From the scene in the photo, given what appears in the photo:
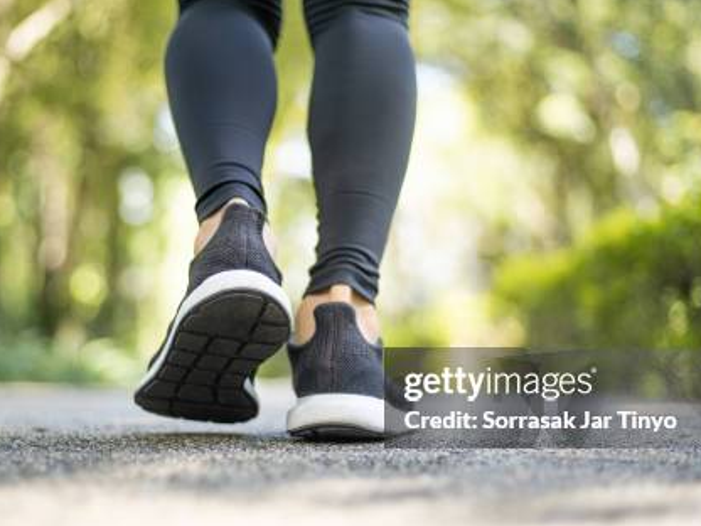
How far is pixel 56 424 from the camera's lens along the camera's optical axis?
7.30ft

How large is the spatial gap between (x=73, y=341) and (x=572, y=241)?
8.93m

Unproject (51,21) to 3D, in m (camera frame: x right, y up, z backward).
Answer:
(-3.15, 2.55, -10.85)

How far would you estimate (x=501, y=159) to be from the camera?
21.1m

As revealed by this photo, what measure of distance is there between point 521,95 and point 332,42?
17.9 meters

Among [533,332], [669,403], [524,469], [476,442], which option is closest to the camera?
[524,469]

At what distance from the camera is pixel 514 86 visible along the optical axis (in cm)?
1923

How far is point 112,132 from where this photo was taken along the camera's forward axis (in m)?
16.2

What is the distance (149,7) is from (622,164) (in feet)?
22.1

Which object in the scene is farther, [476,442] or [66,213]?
[66,213]

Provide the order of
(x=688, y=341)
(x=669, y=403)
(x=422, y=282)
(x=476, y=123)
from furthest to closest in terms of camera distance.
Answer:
(x=422, y=282) > (x=476, y=123) > (x=688, y=341) > (x=669, y=403)

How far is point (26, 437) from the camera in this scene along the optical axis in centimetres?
164

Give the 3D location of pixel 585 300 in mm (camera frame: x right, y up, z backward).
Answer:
(1441, -234, -6487)

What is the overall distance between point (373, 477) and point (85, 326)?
58.0 ft

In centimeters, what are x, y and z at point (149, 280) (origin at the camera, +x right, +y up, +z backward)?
(-401, -35, -2057)

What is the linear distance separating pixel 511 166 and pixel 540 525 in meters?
20.5

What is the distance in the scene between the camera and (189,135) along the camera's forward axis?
180 centimetres

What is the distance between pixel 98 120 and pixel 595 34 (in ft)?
23.4

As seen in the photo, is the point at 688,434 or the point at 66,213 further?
the point at 66,213

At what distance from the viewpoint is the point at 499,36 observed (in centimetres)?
1667

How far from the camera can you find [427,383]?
5.18 ft

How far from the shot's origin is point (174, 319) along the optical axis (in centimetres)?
160

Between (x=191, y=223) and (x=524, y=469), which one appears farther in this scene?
(x=191, y=223)
